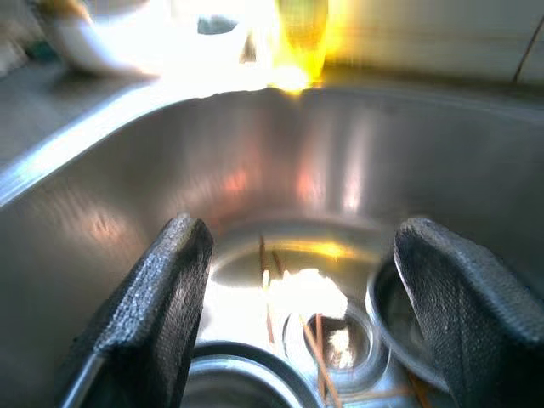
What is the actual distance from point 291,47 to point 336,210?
197 mm

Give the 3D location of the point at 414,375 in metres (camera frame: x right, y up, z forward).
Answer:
(0.134, -0.168, 0.329)

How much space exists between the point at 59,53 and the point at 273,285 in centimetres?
34.5

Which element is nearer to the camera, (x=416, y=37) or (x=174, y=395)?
(x=174, y=395)

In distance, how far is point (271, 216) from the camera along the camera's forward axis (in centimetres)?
42.8

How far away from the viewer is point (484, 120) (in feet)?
1.014

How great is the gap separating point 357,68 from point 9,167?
1.044 feet

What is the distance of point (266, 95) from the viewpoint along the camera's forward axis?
13.78 inches

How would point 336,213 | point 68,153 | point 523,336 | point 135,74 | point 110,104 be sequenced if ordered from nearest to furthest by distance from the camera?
point 523,336 → point 68,153 → point 110,104 → point 135,74 → point 336,213

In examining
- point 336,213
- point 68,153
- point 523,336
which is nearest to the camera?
point 523,336

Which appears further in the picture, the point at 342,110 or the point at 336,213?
the point at 336,213

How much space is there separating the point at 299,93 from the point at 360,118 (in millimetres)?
68

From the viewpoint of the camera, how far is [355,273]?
415 mm

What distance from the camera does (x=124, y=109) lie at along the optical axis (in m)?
0.308

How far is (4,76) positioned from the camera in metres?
0.379

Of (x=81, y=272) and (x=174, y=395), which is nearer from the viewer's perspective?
(x=174, y=395)

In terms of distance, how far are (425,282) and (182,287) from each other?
0.193ft

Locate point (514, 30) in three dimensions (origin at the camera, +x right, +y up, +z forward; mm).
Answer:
(219, 155, 314)

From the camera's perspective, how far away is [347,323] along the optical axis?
0.379m

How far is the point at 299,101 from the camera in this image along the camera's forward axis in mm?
353

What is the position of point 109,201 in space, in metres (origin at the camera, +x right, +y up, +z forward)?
(-0.138, -0.001, 0.287)

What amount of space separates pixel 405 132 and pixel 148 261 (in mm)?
325

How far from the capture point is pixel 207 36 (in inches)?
14.85
